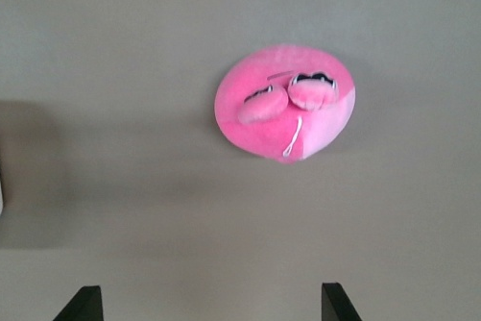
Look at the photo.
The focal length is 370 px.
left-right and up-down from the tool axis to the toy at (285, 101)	right by 0.066 m / up by 0.090 m
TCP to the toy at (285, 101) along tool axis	0.258 m
